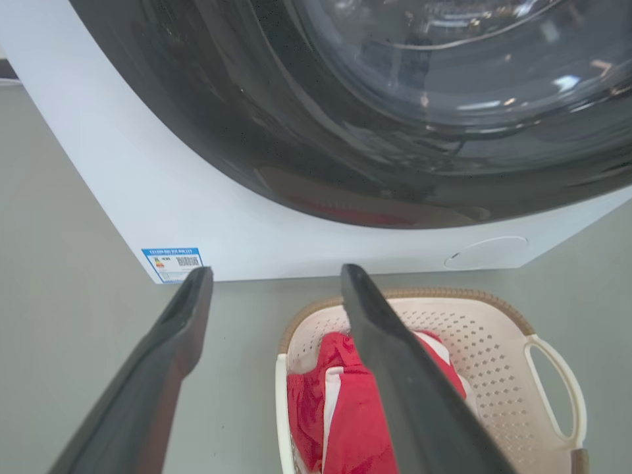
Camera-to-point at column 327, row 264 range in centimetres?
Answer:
around 50.4 centimetres
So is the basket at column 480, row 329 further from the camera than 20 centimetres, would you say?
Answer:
yes
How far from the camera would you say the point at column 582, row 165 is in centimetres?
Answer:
around 28.3 centimetres
